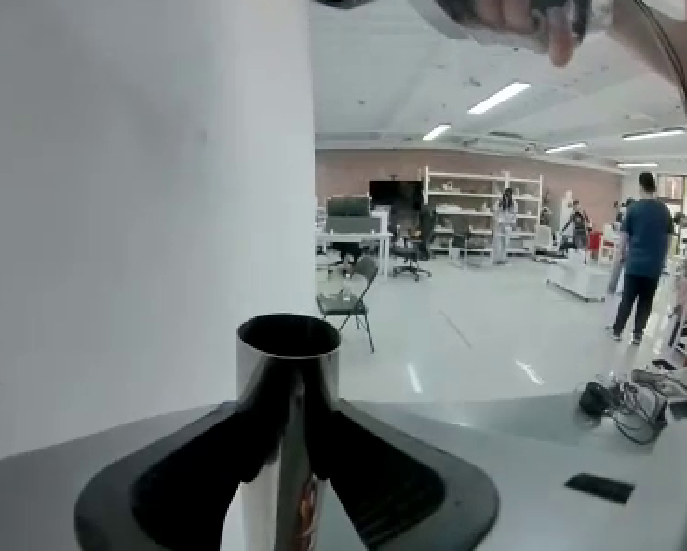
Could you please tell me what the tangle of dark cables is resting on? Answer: The tangle of cables is resting on the grey tabletop.
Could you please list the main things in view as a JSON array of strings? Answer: ["shiny metal cylinder", "black gripper fingers", "tangled cables", "flat black rectangular object", "folding chair", "office chair", "desk", "black screen", "white shelves", "people", "ceiling lights"]
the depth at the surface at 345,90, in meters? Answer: 3.4
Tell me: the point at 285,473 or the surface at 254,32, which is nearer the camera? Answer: point at 285,473
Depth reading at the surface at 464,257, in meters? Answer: 5.5
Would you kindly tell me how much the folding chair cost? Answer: The photo can't show its price.
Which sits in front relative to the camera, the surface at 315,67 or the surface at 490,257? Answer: surface at 315,67
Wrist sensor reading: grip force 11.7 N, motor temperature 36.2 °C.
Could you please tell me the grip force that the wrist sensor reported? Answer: 11.7 N
